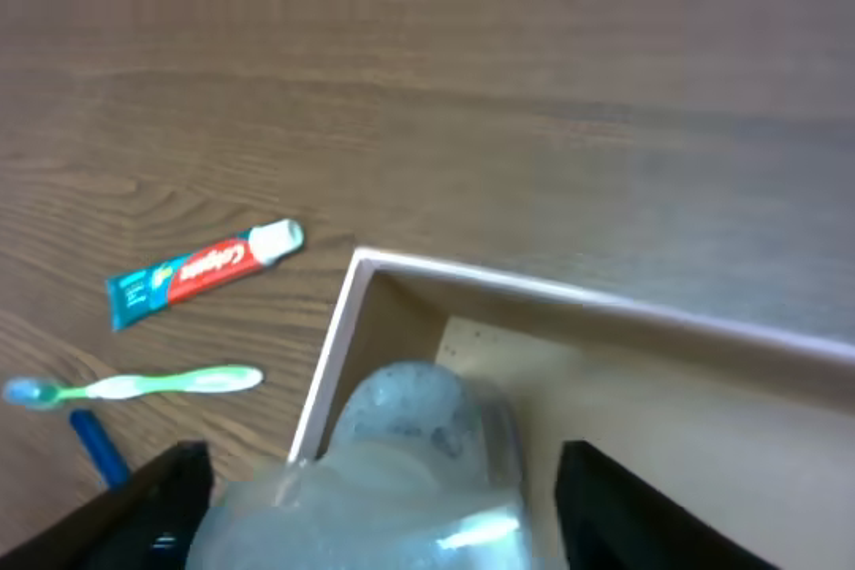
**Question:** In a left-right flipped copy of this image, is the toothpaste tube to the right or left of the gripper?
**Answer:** right

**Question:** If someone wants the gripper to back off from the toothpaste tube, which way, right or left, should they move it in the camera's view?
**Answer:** right

